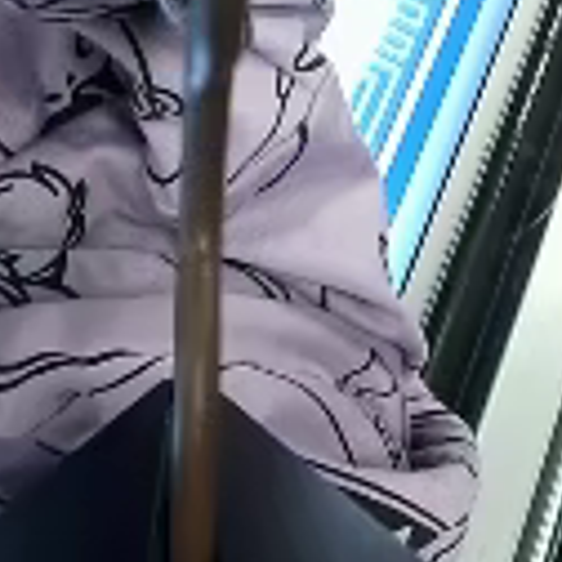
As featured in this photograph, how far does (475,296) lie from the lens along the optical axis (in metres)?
0.400

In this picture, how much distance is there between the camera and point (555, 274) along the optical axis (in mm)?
414

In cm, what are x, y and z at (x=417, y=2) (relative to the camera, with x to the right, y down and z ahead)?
(5.3, -11.0, 42.6)

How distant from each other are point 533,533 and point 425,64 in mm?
176

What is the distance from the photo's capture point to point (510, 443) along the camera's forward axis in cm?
38.7

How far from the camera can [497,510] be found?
37.8cm

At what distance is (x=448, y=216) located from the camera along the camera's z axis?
1.329ft

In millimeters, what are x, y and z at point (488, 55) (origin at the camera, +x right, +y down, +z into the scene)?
(82, -89, 431)

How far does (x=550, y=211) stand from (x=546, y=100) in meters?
0.047

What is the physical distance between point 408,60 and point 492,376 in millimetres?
124

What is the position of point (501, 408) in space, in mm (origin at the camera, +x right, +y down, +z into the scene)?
(77, 45, 390)

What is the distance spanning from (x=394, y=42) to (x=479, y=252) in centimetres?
8.7

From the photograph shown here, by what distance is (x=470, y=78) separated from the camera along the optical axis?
0.425m

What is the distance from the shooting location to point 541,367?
400mm

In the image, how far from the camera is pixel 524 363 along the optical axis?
1.308 feet

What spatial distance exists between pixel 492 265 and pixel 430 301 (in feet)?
0.101

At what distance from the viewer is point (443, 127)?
41.5 centimetres
